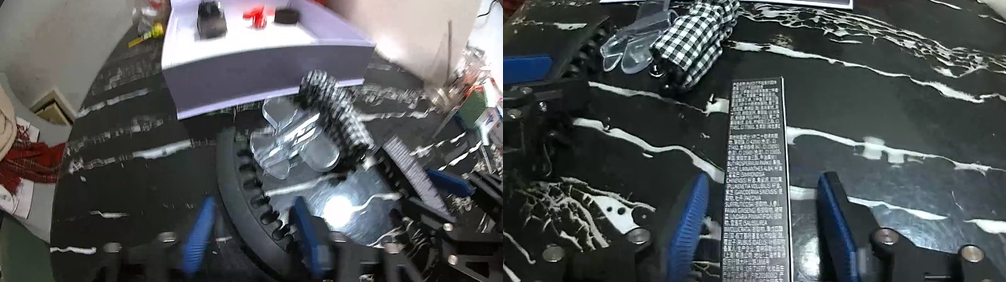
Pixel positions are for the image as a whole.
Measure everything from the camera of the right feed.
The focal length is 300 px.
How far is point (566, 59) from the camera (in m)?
0.172
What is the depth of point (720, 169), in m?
0.138
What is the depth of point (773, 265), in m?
0.092
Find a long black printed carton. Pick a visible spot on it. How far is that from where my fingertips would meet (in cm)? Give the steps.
Where the fingertips would meet: at (766, 181), depth ≈ 12.9 cm
Long black printed carton: at (757, 205), depth ≈ 10.6 cm
Ahead = object depth − fingertip depth = 10.6 − 12.9 = -2.3 cm
Right of the fingertips ≈ -0.3 cm
Down from the fingertips ≈ 0.3 cm
Distance = √(ahead² + right² + down²) = √((-2.3)² + (-0.3)² + 0.3²) = 2.3 cm
